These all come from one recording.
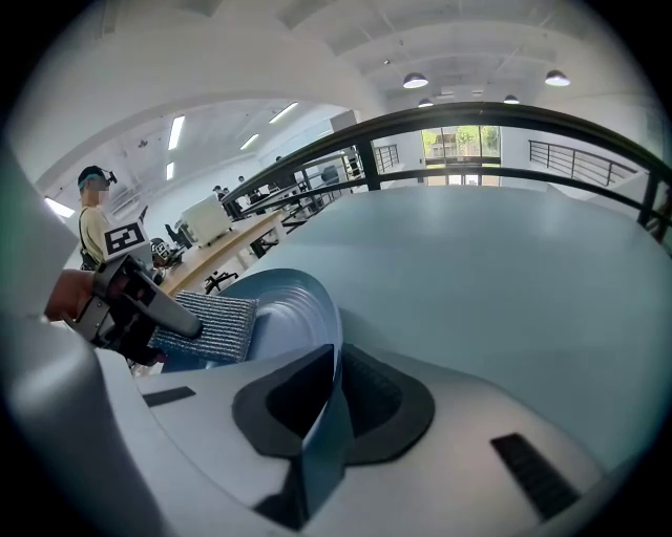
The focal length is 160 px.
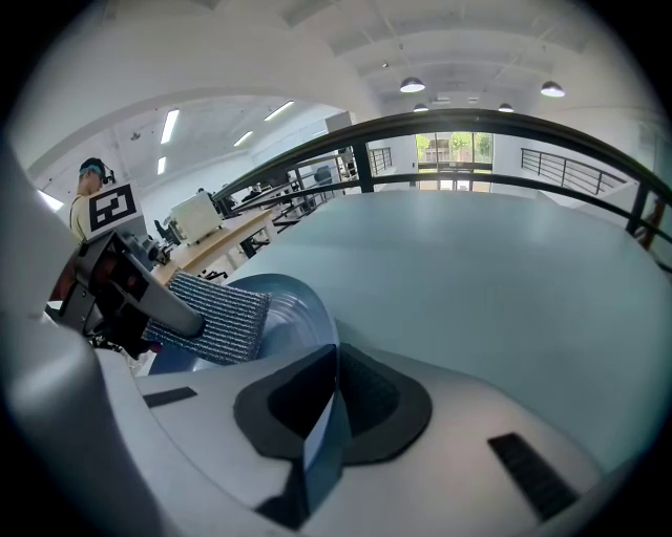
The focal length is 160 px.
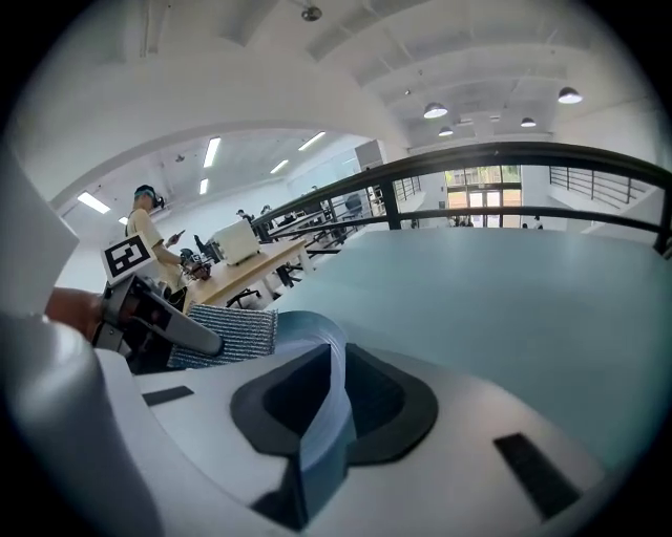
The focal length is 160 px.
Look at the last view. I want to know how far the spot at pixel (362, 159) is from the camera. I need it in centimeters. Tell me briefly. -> 477.6 cm or so.
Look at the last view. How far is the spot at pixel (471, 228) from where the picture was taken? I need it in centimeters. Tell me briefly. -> 41.9 cm from the camera.
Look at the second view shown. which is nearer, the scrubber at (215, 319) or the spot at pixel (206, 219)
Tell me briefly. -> The scrubber at (215, 319).
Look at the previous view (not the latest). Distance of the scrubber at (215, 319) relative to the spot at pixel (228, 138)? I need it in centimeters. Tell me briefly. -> roughly 747.0 cm
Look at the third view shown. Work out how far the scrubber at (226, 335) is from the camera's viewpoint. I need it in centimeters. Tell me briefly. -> Close to 15.9 cm.
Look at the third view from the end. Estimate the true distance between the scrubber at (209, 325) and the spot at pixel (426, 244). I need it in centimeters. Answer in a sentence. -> The distance is about 31.7 cm.
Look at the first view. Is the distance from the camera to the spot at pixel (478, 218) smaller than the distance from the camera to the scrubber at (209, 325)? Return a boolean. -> False
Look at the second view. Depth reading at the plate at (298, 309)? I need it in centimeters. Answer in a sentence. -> That's 16.5 cm.
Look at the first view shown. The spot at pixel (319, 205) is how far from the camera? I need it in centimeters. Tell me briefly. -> 285.9 cm, roughly.
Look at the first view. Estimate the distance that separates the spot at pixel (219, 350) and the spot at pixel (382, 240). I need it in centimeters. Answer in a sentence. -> They're about 28.7 cm apart.
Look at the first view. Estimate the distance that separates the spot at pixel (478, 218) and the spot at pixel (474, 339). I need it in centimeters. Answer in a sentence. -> I get 25.4 cm.
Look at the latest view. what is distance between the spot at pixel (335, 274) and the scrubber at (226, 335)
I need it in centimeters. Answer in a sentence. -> It comes to 31.0 cm.
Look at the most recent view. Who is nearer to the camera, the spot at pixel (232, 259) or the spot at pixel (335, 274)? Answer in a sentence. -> It's the spot at pixel (335, 274).
